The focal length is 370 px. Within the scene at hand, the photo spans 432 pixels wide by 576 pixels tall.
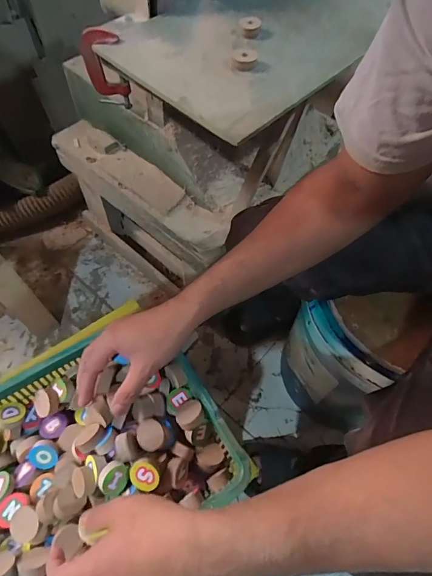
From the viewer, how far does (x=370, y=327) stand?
1.766ft

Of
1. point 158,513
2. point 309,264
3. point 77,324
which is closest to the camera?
point 158,513

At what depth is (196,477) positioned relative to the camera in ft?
1.33

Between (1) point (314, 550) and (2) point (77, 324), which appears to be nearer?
(1) point (314, 550)

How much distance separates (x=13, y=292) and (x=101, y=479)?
1.608 feet

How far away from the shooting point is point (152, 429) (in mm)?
388

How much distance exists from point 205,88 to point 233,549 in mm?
427

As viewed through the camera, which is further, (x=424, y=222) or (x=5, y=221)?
(x=5, y=221)

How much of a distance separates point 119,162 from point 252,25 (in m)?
0.36

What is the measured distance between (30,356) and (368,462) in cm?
83.1

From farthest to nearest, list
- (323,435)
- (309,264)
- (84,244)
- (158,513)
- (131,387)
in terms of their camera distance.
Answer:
(84,244), (323,435), (309,264), (131,387), (158,513)

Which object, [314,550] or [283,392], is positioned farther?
[283,392]

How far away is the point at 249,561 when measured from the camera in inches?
9.52

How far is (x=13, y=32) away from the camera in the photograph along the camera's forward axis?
97.2 centimetres

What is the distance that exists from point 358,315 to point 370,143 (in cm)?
28.8

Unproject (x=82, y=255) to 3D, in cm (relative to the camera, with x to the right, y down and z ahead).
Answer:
(-36.5, -8.9, 101.5)

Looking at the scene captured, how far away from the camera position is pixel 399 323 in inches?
20.84

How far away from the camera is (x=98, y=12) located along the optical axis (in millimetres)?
1064

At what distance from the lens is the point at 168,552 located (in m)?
0.25

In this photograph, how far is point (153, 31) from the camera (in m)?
0.47

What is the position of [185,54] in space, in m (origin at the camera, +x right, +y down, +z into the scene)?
(-0.036, -0.279, 0.442)

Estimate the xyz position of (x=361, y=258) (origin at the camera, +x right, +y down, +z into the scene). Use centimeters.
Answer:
(19.2, -3.9, 49.0)

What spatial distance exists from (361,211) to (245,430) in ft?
1.93
